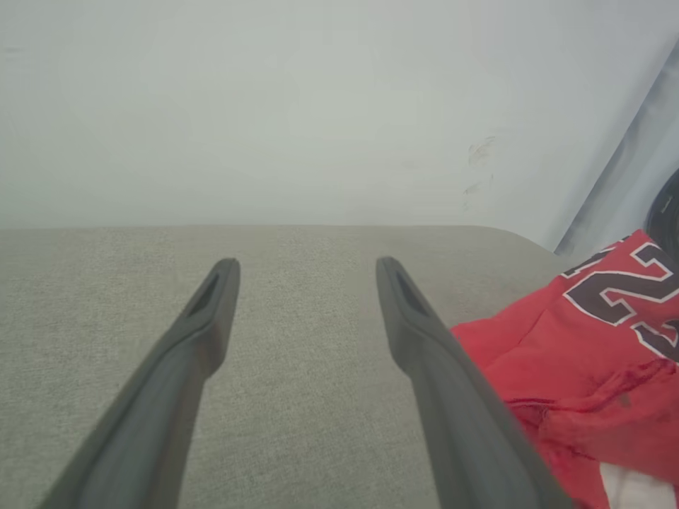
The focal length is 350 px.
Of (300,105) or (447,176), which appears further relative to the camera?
(447,176)

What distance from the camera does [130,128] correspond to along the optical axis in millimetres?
467

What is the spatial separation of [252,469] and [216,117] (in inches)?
18.97

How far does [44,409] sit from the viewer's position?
7.21 inches

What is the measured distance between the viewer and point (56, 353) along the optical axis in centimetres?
21.4

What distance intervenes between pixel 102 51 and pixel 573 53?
927mm

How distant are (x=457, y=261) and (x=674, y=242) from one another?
0.859 meters

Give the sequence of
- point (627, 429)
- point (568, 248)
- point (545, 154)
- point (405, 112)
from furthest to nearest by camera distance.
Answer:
1. point (568, 248)
2. point (545, 154)
3. point (405, 112)
4. point (627, 429)

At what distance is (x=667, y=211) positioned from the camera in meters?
0.892

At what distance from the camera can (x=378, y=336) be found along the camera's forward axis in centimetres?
30.5

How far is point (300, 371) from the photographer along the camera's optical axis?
0.253 metres

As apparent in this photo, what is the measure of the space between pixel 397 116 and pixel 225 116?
320mm

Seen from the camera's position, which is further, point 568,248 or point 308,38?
point 568,248

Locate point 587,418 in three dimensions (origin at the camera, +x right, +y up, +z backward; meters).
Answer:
(0.161, -0.107, -0.229)

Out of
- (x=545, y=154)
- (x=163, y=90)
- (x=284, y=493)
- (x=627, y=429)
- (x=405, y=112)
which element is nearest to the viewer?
(x=284, y=493)

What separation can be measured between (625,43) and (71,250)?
1198 mm

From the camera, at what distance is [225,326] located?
85mm

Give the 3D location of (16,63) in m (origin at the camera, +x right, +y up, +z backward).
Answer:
(-0.396, 0.234, -0.376)

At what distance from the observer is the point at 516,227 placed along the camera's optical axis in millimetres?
1000

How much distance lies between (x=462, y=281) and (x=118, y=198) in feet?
1.668

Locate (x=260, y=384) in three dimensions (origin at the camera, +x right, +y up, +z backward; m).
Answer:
(-0.053, -0.088, -0.235)

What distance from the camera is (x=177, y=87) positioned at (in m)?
0.468

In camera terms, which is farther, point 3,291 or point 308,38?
point 308,38
